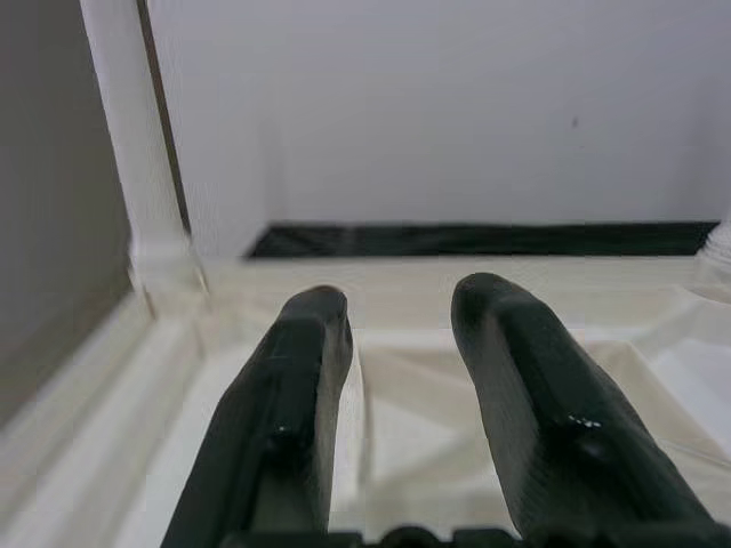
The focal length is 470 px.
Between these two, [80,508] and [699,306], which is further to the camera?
[699,306]

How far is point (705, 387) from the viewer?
27.2 centimetres

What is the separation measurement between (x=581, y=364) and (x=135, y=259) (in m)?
0.363

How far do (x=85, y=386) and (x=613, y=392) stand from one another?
27.7cm

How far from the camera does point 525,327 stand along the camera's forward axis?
0.072 metres

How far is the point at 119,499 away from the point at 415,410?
0.140 metres

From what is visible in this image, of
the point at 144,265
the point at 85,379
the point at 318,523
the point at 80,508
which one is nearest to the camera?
the point at 318,523

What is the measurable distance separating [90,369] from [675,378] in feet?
1.154

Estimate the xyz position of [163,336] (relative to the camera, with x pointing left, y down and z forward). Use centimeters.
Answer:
(14.2, 4.4, 31.9)

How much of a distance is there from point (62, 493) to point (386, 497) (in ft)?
0.479

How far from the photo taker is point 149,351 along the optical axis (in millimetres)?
308

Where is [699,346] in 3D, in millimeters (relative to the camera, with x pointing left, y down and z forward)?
(-220, 50, 309)

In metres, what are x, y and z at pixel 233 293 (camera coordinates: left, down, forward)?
(0.105, 0.016, 0.356)

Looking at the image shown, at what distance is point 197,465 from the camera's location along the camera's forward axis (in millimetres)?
64

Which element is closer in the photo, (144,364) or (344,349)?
(344,349)

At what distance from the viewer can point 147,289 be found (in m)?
0.350

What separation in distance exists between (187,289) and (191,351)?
65mm

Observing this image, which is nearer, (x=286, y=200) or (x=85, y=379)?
(x=85, y=379)

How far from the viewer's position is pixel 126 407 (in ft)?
0.862

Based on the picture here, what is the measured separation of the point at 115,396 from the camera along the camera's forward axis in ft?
0.874

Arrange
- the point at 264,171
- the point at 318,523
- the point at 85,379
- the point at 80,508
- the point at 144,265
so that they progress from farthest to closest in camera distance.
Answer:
the point at 264,171 > the point at 144,265 > the point at 85,379 > the point at 80,508 > the point at 318,523

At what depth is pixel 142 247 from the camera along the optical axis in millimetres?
353

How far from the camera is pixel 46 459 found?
0.214 metres
